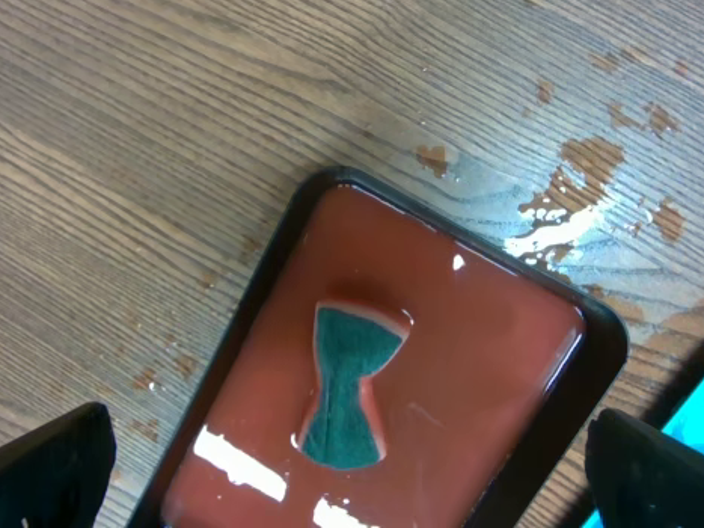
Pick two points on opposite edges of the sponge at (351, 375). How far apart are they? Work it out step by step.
Physical size ≈ 9.5 cm
Opposite edges: (333, 468), (366, 304)
Apparent size = √((366 − 333)² + (468 − 304)²) = 167 px
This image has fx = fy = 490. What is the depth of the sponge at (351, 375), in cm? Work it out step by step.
Depth = focal length × physical size ÷ apparent size = 490 × 9.5 ÷ 167 = 27.9 cm
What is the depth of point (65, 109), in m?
0.295
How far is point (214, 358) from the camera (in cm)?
29.0
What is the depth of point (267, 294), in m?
0.288
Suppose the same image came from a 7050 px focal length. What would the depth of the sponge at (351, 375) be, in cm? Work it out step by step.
Depth = focal length × physical size ÷ apparent size = 7050 × 9.5 ÷ 167 = 401.0 cm
